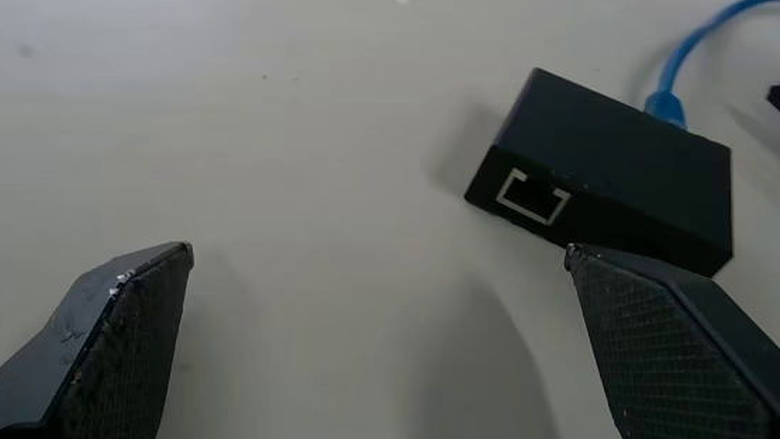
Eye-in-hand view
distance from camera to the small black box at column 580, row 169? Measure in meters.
The small black box at column 580, row 169 sits 0.126 m from the camera.

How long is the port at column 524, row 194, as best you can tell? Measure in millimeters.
Judging from the image, the port at column 524, row 194 is about 15 mm long.

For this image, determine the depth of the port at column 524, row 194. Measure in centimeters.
From the lens, the port at column 524, row 194 is about 13.2 cm away.

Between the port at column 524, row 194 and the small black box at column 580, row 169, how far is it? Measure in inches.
As the crow flies, the small black box at column 580, row 169 to the port at column 524, row 194 is 0.5 in.

